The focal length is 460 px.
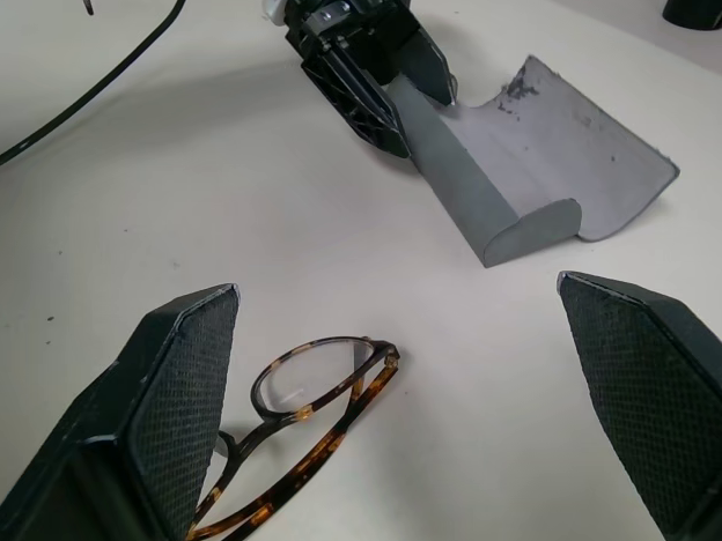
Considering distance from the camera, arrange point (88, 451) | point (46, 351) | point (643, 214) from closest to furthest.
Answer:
point (88, 451) → point (46, 351) → point (643, 214)

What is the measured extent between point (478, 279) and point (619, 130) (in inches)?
5.65

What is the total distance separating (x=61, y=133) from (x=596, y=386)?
33.0cm

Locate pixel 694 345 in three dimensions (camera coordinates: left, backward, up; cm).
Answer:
(-4.8, -6.6, -1.1)

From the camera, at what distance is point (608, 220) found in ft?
0.810

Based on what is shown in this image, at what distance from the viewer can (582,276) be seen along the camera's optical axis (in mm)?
97

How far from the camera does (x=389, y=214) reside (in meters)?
0.246

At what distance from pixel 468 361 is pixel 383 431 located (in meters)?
0.046

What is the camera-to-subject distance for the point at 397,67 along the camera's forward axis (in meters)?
0.308

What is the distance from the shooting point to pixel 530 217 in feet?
0.705

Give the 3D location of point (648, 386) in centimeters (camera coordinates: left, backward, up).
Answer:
(-4.5, -7.2, -1.8)

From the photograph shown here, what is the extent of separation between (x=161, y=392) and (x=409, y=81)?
27.6cm

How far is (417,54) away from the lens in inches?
11.68

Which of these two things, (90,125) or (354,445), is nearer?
(354,445)

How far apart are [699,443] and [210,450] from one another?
7.5cm

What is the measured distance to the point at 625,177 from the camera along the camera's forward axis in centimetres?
26.2

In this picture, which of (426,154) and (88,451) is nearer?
(88,451)

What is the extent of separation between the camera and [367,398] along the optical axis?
0.175 meters

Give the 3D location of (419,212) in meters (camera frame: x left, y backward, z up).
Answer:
(-0.032, -0.249, 0.032)

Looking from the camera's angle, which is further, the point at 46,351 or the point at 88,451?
the point at 46,351

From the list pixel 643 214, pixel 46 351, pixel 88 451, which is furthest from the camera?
pixel 643 214

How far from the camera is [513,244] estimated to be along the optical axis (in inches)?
8.78

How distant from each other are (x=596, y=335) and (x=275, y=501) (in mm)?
115
